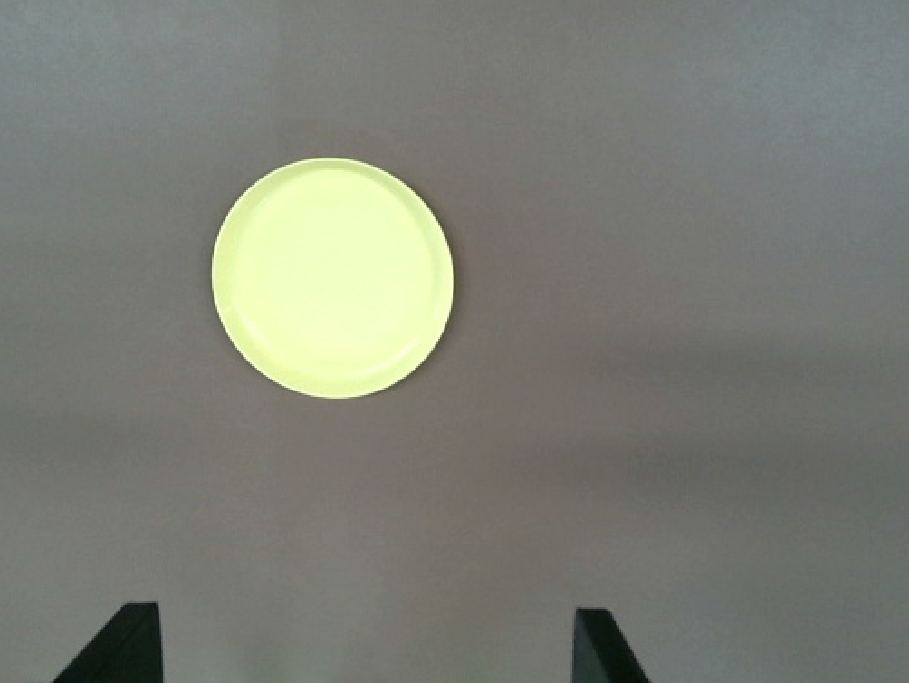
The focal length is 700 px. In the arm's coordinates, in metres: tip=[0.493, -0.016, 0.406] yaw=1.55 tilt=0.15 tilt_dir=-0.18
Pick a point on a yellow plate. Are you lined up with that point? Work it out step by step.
Yellow plate: pixel (330, 263)
Spot straight below the gripper: (414, 309)
Gap right in the image ≈ -0.065 m
Gap up in the image ≈ 0.037 m
Image right, in the arm's axes = (cos(yaw), sin(yaw)) = (cos(1.55), sin(1.55)) = (0.021, 1.000)
Image up, in the arm's axes = (-sin(yaw), cos(yaw)) = (-1.000, 0.021)
Move = gap right * image right + gap up * image up = -0.065 * (0.021, 1.000) + 0.037 * (-1.000, 0.021) = (-0.038, -0.064) m
Target = tip + move = (0.493, -0.016) + (-0.038, -0.064) = (0.455, -0.080) m
Distance to move = sqrt((-0.038)^2 + (-0.064)^2) = 0.074 m
Lined up (within 0.02 m)? 0.074 >= 0.02, so no
